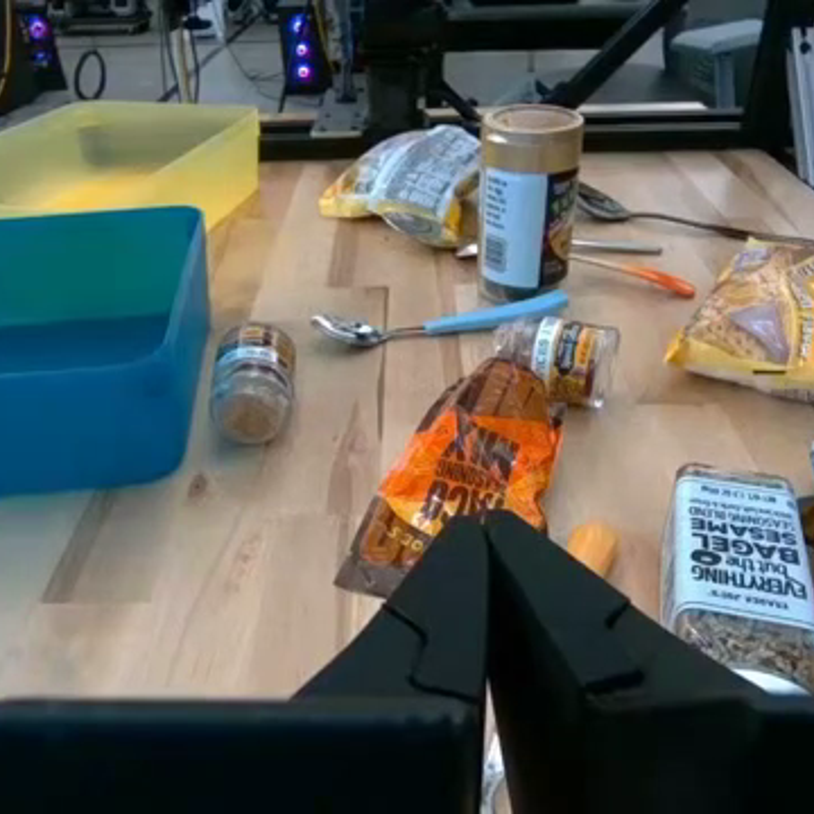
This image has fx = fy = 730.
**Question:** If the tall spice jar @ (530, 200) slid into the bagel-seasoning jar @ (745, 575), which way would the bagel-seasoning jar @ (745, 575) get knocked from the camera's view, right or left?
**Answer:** Right.

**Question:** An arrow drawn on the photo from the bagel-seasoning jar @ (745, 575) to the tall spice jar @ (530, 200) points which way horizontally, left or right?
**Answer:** Left.

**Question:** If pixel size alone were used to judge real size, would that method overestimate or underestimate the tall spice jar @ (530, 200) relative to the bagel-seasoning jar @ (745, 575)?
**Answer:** Underestimate.

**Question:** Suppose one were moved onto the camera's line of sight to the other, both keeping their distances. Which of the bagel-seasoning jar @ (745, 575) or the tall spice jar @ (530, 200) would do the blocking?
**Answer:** The bagel-seasoning jar.

